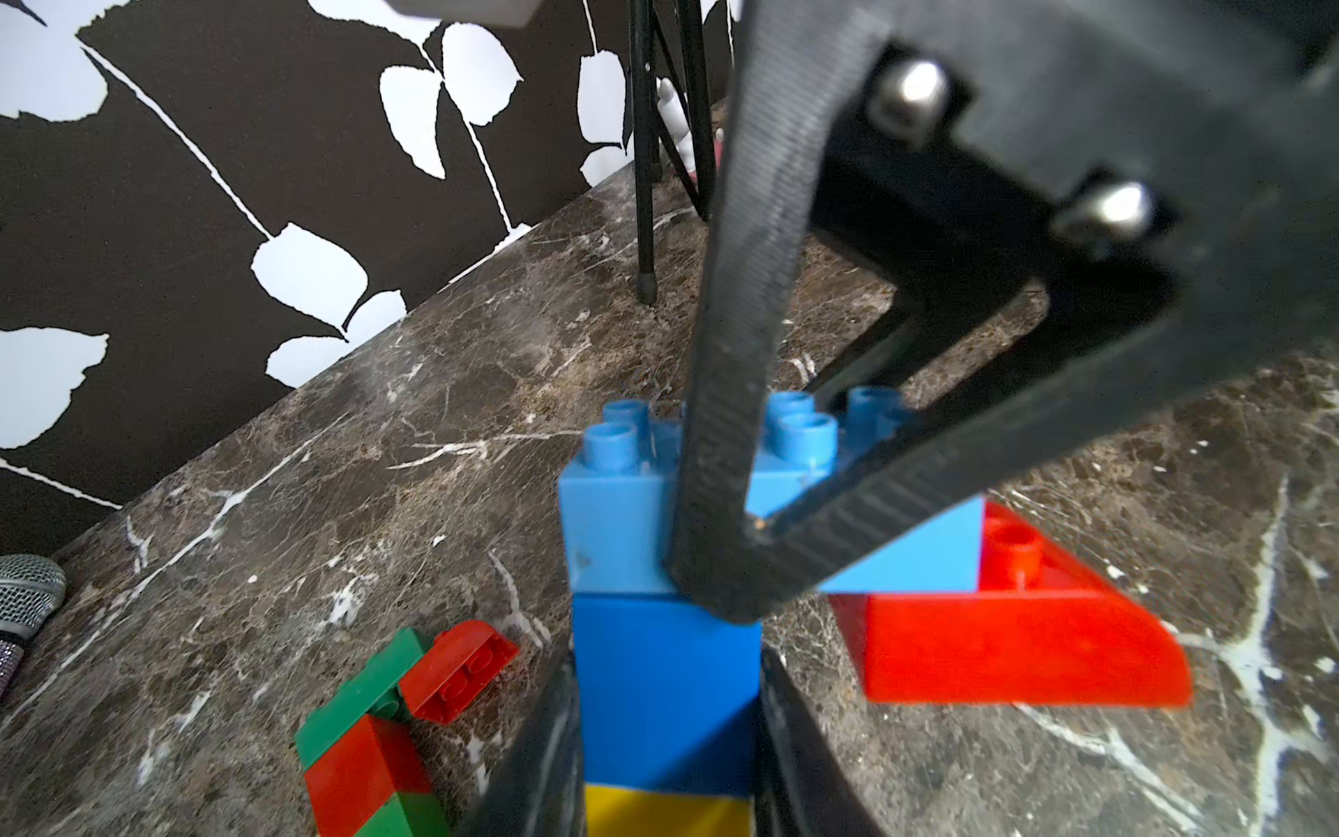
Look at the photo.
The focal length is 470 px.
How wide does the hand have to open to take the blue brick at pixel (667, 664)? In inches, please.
1.2in.
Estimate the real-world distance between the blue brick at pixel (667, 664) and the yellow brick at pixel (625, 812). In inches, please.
1.2in.
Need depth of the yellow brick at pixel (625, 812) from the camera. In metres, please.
0.084m.
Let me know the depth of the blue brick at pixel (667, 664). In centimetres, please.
7.7cm.
